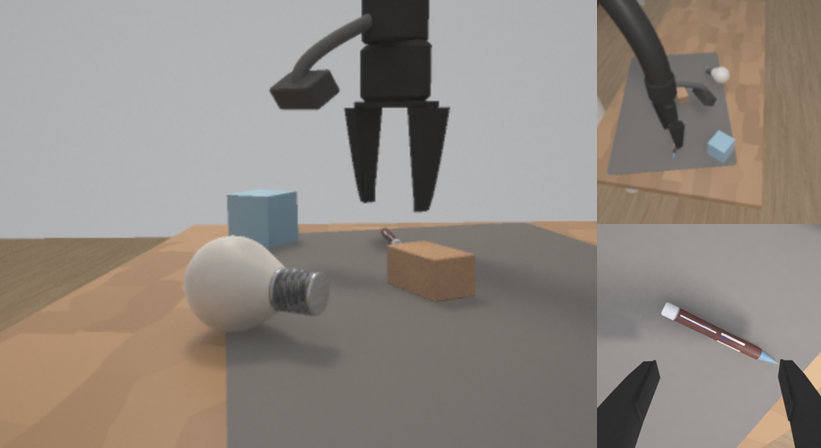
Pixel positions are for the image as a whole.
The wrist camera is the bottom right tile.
The scene depth at the spot at pixel (783, 441) is 1538 mm.
As for the pen at (715, 332) and the spot at pixel (703, 246), the farther away is the pen at (715, 332).
In camera coordinates, the spot at pixel (740, 271) has a depth of 141 mm.
The estimated depth of the spot at pixel (650, 363) from the camera is 135 mm.
Measured point to point, the spot at pixel (703, 246) and the pen at (715, 332) are 56 mm apart.
The spot at pixel (807, 245) is at a depth of 129 mm.
